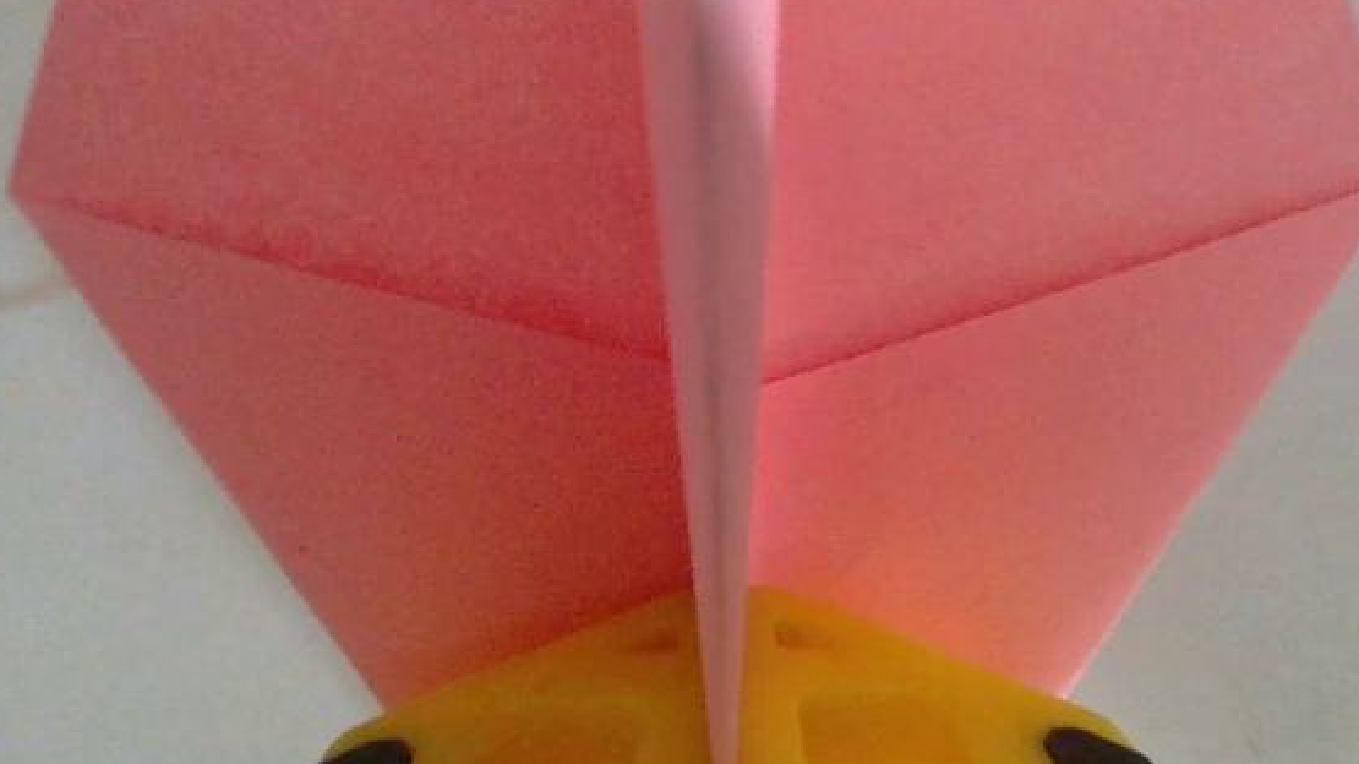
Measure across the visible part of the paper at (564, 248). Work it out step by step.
Real span ≈ 14.7 cm
Edge pixels: (55, 248), (1350, 248)
Apparent span = 1350 - 55 = 1295 px
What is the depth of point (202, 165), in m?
0.095
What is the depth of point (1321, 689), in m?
0.126
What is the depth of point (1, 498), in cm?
10.3
